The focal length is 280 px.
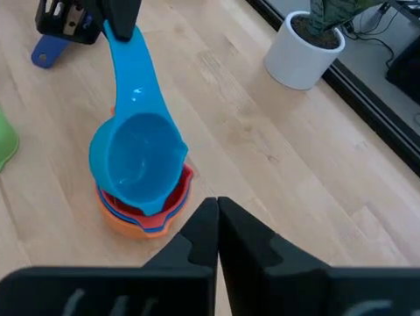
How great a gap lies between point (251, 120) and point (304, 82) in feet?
0.399

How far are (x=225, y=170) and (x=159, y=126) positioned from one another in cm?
14.7

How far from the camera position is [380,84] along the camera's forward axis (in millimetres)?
2284

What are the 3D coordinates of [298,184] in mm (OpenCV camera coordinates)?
(109, 33, 360)

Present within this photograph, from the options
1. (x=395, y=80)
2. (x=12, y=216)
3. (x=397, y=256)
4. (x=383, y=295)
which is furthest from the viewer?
(x=395, y=80)

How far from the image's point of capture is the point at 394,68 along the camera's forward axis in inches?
90.65

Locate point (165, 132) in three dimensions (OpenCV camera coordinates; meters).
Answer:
(-0.034, -0.019, 0.211)

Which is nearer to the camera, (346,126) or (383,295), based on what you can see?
(383,295)

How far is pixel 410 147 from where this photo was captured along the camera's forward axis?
1.443ft

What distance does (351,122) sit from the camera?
1.493 feet

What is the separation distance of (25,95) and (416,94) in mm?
2690

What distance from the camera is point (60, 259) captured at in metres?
0.236

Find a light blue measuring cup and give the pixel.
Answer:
(139, 158)

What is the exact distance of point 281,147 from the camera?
0.384 meters

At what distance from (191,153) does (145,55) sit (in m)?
0.156

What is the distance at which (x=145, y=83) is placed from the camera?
19.5 cm

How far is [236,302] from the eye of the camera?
7.9 cm

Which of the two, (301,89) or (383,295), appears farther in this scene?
(301,89)
